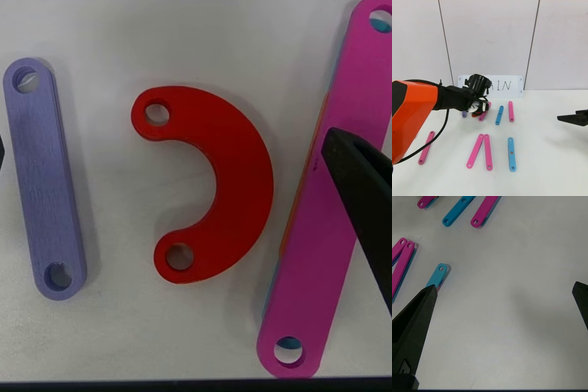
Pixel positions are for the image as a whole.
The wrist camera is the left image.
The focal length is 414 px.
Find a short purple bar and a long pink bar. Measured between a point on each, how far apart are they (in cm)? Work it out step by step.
Short purple bar: at (44, 178), depth ≈ 14.9 cm
Long pink bar: at (318, 226), depth ≈ 13.6 cm
Gap across the image ≈ 9.4 cm
Depth gap = 14.9 - 13.6 = 1.3 cm
Total distance = sqrt(gap across the image^2 + depth gap^2) = sqrt(9.4^2 + 1.3^2) = 9.5 cm
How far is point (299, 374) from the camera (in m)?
0.131
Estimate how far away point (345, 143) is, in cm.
10.7
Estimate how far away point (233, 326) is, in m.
0.143
